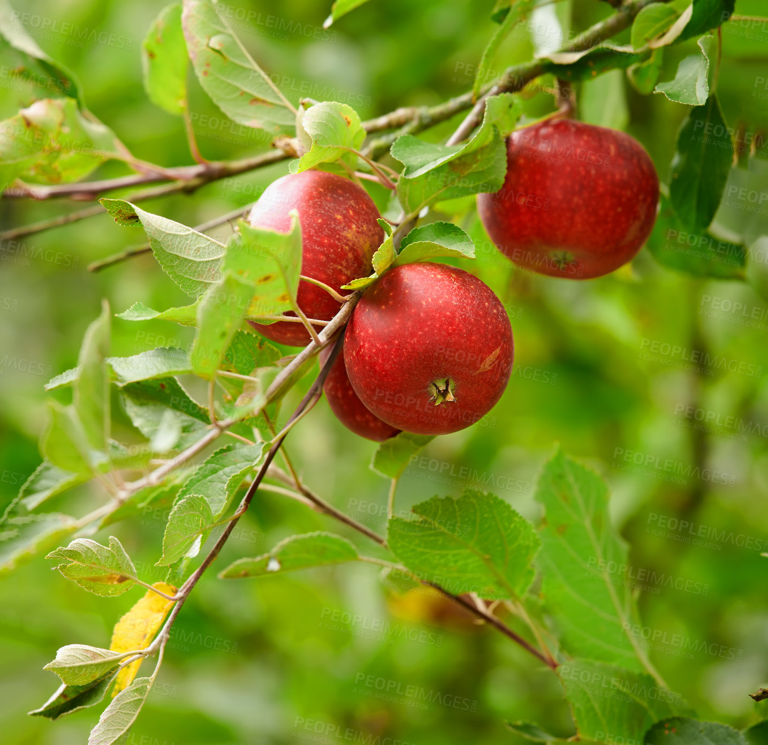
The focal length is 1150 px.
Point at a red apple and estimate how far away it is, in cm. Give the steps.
Position in the image: (571, 199)
Endpoints: (482, 220), (658, 180)
Size in pixels = sqrt((658 - 482)^2 + (220 - 180)^2) = 180 px
True size: about 8.0 cm
Depth = focal length * true size / size in pixels = 1150 * 8.0 / 180 = 51.1 cm
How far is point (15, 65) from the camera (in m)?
0.574
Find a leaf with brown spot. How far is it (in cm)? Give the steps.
Position in the image: (97, 566)
Endpoints: (51, 552), (136, 578)
Size in pixels = sqrt((136 - 51)^2 + (578 - 552)^2) = 89 px
True size: about 3.1 cm
Depth = focal length * true size / size in pixels = 1150 * 3.1 / 89 = 40.1 cm
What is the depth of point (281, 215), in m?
0.440
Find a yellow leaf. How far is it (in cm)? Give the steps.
Position in the image: (139, 630)
Endpoints: (112, 694), (162, 582)
Size in pixels = sqrt((162 - 112)^2 + (694 - 582)^2) = 123 px
True size: about 4.6 cm
Depth = focal length * true size / size in pixels = 1150 * 4.6 / 123 = 43.0 cm
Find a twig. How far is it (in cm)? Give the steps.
Position in the image: (237, 515)
Endpoints: (150, 653), (336, 347)
Size in pixels = sqrt((336 - 150)^2 + (653 - 347)^2) = 358 px
True size: about 12.9 cm
Depth = focal length * true size / size in pixels = 1150 * 12.9 / 358 = 41.4 cm
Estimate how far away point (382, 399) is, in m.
0.426
